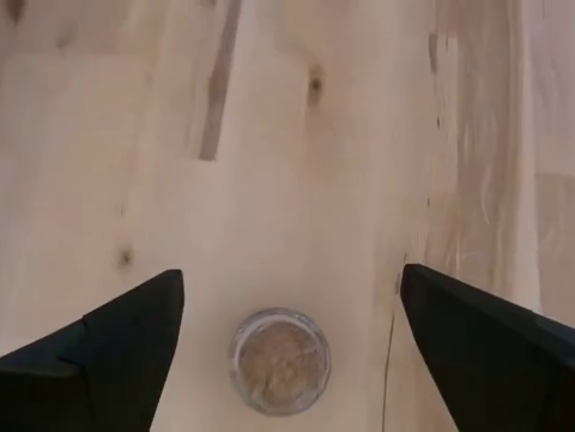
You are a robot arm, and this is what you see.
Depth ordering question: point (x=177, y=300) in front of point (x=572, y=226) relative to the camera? yes
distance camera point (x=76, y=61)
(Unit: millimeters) Estimated at 218 millimeters.
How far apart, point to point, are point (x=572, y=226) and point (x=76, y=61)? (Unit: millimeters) roughly 295 millimeters
